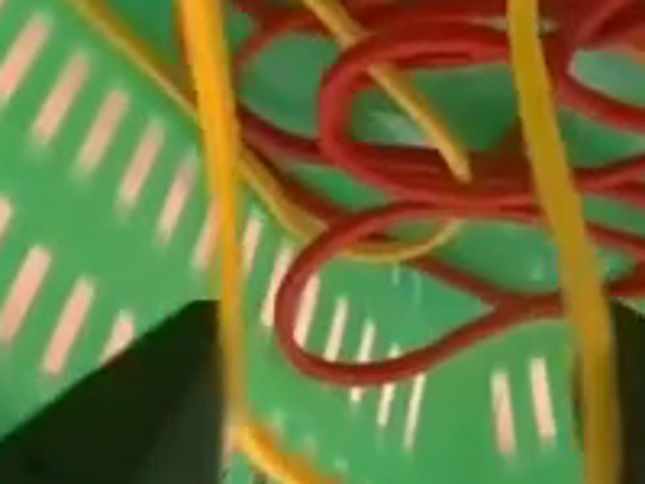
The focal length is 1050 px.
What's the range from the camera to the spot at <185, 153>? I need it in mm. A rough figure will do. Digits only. 141
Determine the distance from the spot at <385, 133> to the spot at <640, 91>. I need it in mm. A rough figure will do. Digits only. 34
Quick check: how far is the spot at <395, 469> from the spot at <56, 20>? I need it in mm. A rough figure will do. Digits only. 79
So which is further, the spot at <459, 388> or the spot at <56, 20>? spot at <459, 388>
